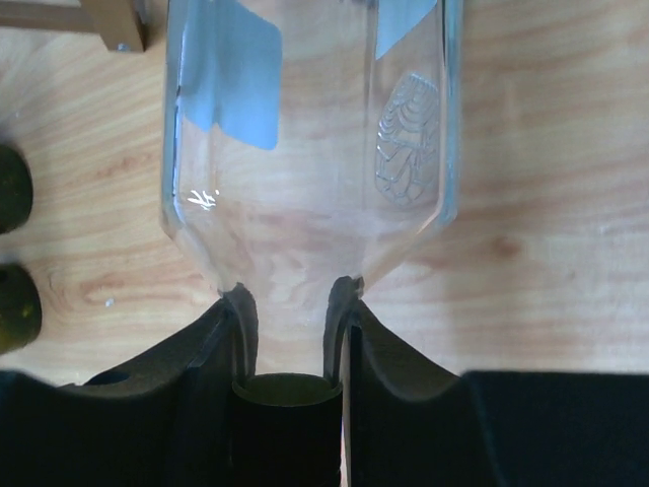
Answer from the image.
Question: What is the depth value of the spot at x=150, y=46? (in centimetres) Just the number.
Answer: 24.9

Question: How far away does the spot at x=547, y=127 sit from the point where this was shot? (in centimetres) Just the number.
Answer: 16.4

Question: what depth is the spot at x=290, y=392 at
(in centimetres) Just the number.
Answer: 10.6

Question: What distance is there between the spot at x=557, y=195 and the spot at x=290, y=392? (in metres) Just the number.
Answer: 0.126

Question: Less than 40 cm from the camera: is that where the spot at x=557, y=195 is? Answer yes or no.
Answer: yes

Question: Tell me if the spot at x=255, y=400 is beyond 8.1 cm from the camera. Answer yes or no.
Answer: yes

